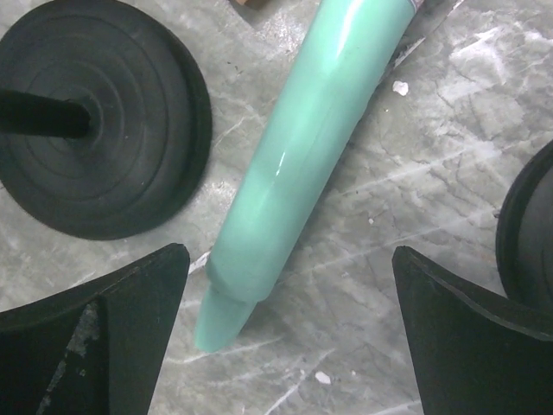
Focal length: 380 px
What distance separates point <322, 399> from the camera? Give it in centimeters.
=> Maybe 18.6 cm.
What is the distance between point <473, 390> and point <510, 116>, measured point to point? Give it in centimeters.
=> Straight line: 12.3 cm.
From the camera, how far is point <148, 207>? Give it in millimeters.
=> The camera is 180 mm from point <148, 207>.
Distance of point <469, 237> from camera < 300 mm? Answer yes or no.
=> Yes
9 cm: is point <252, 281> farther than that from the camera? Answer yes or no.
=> Yes
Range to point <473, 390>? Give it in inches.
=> Its depth is about 3.0 in.
